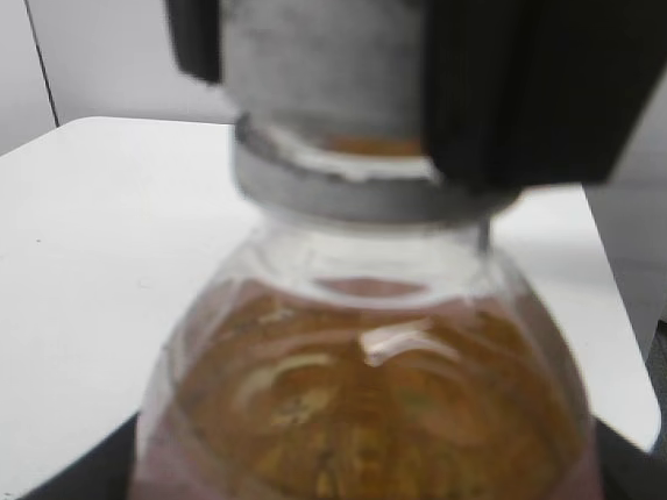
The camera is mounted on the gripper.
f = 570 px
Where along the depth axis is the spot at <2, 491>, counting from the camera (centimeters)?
24.6 cm
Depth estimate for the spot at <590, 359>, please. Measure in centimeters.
30.7 cm
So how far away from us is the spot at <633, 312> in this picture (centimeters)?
64.9 cm
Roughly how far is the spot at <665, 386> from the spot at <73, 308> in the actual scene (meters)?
1.136 m
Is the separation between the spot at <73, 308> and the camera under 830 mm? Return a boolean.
True
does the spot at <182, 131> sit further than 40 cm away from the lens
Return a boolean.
True
